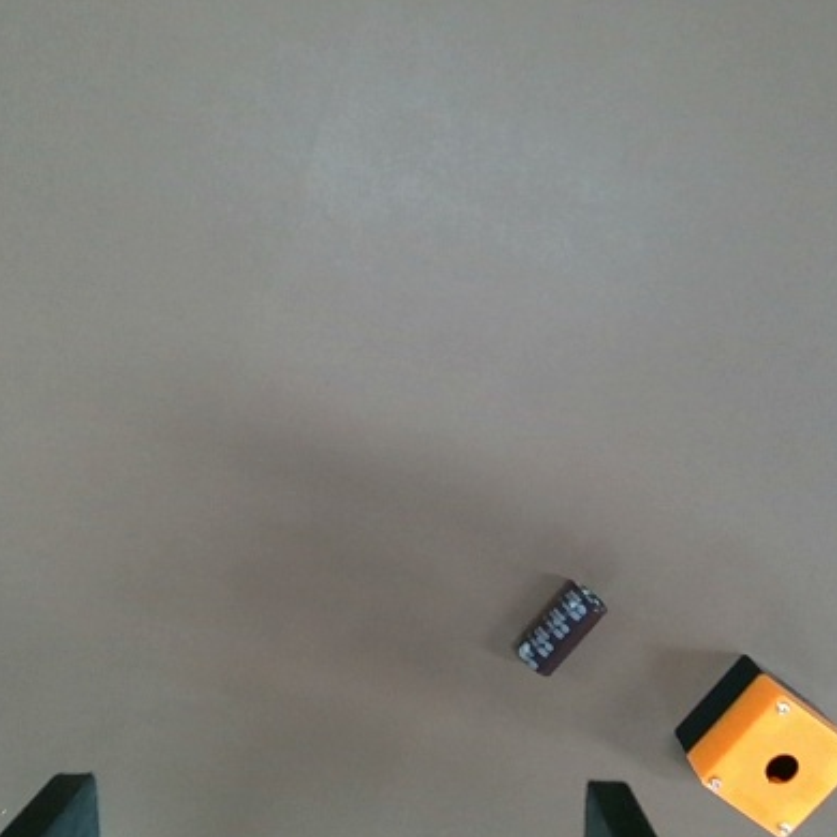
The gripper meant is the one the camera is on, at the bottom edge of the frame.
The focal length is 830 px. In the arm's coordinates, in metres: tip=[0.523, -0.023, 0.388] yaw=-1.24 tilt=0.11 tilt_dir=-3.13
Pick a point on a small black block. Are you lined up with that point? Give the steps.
Small black block: pixel (561, 627)
Going straight down, the gripper lands at: (401, 463)
Gap right in the image ≈ 0.103 m
Gap up in the image ≈ -0.105 m
Image right, in the arm's axes = (cos(yaw), sin(yaw)) = (cos(-1.24), sin(-1.24)) = (0.325, -0.946)
Image up, in the arm's axes = (-sin(yaw), cos(yaw)) = (0.946, 0.325)
Move = gap right * image right + gap up * image up = 0.103 * (0.325, -0.946) + (-0.105) * (0.946, 0.325) = (-0.066, -0.132) m
New position = tip + move = (0.523, -0.023) + (-0.066, -0.132) = (0.457, -0.155) m
Distance to move = sqrt((-0.066)^2 + (-0.132)^2) = 0.148 m
Lined up (within 0.02 m)? 0.148 >= 0.02, so no
